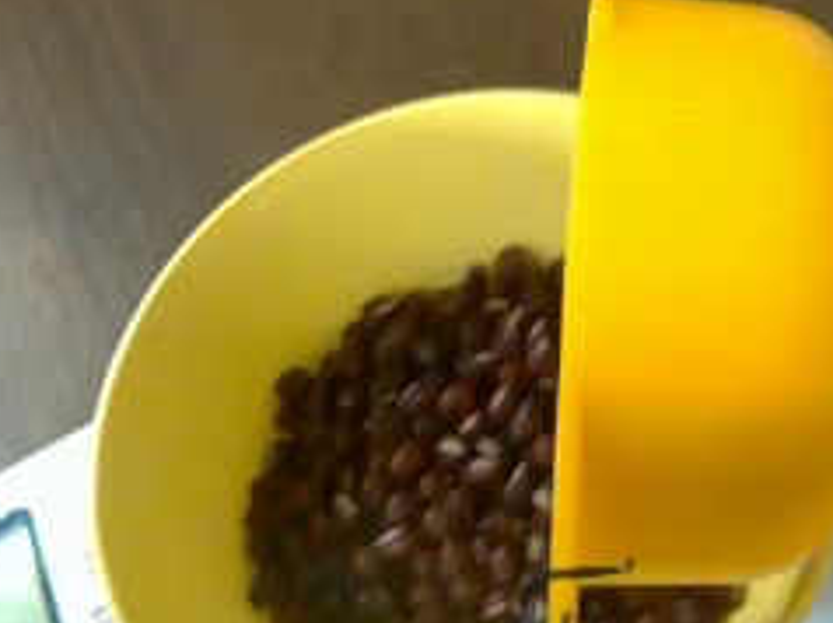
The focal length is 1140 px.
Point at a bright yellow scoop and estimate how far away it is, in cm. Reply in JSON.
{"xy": [733, 187], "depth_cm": 11.8}
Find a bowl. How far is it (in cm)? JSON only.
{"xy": [414, 190], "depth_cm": 21.5}
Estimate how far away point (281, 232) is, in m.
0.207
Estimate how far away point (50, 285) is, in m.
0.297
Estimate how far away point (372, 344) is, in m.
0.223
